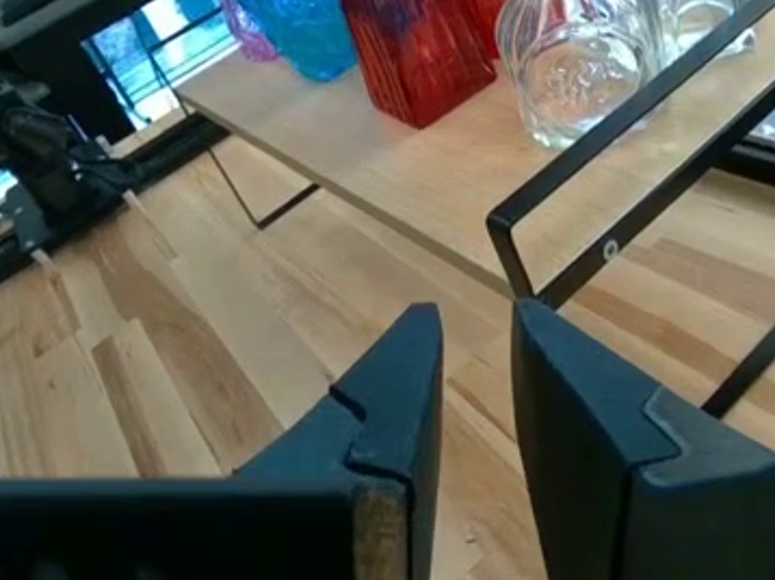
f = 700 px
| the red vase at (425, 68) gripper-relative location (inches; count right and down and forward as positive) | +0, +0, +10 |
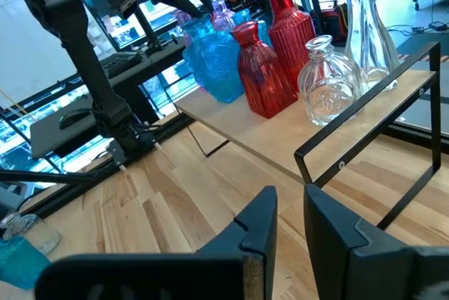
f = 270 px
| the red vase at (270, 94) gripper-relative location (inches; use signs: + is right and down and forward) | +0, +0, +10 |
